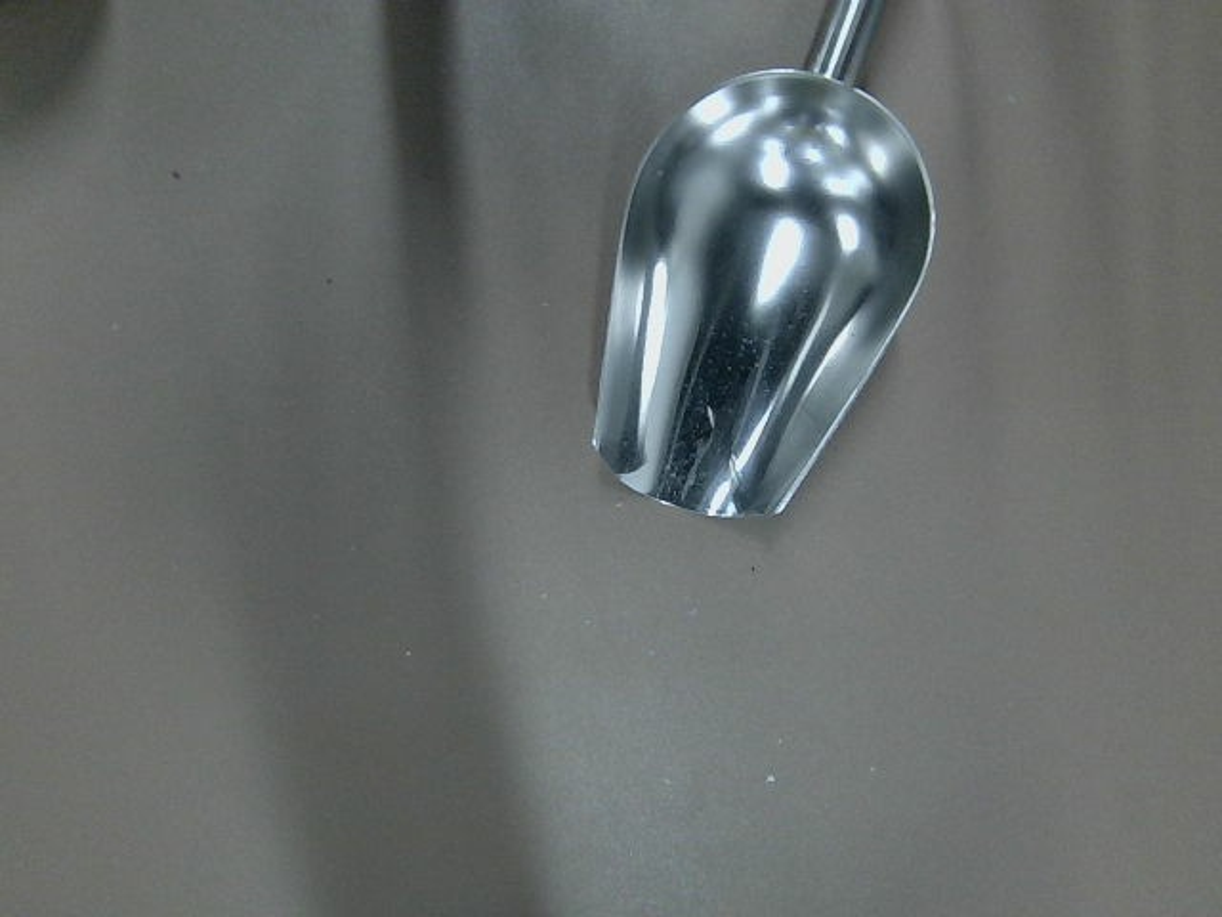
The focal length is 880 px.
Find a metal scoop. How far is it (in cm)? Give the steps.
Location: (778, 239)
Endpoints: (630, 204), (911, 297)
Apparent span = √((911 - 630)² + (297 - 204)²) = 296 px
Real span ≈ 9.8 cm
Depth = focal length · real span / apparent span = 880 · 9.8 / 296 = 29.1 cm
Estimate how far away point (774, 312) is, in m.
0.296
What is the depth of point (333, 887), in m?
0.331
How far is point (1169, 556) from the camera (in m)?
0.330
